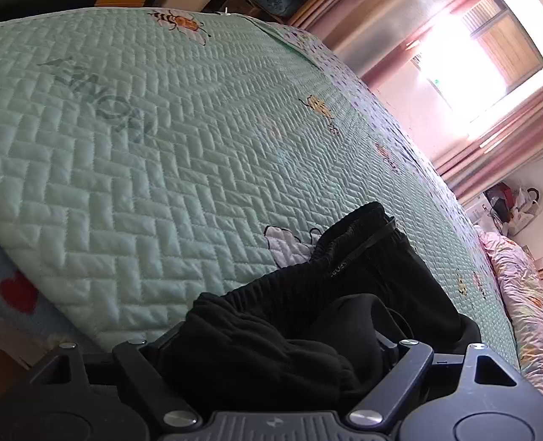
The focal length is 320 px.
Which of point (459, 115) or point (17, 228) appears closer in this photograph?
point (17, 228)

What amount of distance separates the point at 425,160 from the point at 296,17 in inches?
51.83

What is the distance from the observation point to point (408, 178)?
36.62 inches

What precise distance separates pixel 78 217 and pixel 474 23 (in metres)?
3.56

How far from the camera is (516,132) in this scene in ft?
6.72

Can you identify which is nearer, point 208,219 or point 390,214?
point 208,219

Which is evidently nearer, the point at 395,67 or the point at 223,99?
the point at 223,99

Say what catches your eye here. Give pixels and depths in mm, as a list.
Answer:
- quilt (122, 150): 218 mm

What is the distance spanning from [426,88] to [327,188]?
94.63 inches

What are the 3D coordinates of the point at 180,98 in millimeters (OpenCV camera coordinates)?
(-96, -131, 310)

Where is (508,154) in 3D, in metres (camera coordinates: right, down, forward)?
(2.051, -0.637, 2.154)

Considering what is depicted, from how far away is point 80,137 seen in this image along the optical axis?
193 mm

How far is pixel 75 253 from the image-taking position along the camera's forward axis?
15.1 cm

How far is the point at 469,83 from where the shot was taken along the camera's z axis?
219.9 centimetres

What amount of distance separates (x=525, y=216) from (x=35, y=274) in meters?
3.17

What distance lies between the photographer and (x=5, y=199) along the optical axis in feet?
0.43

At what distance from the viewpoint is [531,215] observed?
2171 mm

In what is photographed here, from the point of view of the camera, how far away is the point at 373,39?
6.689 feet
